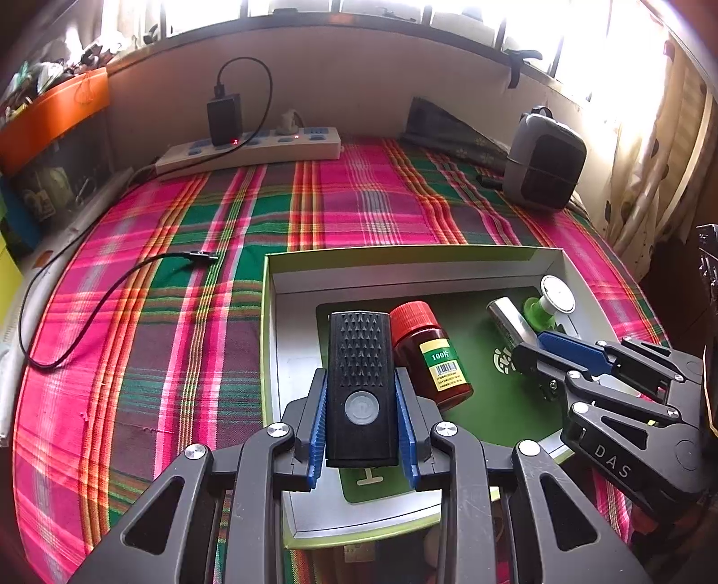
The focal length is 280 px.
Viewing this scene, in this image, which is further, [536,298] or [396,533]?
[536,298]

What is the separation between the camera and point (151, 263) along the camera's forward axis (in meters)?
0.185

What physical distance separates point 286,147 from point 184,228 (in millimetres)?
165

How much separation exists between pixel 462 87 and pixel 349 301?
43.1 centimetres

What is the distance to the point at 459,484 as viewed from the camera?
5.5 centimetres

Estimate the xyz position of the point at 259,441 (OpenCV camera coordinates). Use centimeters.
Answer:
(-2.9, 4.1, 7.2)

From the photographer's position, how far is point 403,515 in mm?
103

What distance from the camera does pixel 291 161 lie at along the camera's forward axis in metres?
0.313

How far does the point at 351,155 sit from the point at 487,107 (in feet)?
0.919

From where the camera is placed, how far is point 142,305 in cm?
16.0

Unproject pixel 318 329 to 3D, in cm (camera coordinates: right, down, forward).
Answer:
(-2.4, 1.5, 16.5)

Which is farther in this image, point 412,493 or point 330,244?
point 330,244

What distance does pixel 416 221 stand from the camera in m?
0.248

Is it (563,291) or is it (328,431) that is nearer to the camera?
(328,431)

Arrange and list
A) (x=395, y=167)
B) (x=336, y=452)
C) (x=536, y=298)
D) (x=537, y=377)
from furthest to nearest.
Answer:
(x=395, y=167) → (x=536, y=298) → (x=537, y=377) → (x=336, y=452)

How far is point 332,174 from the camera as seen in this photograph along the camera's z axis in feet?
0.963

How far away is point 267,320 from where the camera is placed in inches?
5.28

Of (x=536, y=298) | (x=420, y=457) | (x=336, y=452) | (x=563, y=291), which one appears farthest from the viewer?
(x=536, y=298)

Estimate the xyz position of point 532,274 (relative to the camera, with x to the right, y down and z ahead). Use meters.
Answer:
(0.154, -0.027, 0.208)

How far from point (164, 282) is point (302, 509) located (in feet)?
0.599

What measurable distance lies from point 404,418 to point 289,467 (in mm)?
41

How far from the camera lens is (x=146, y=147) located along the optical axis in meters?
0.314

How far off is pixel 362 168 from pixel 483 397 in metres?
0.286
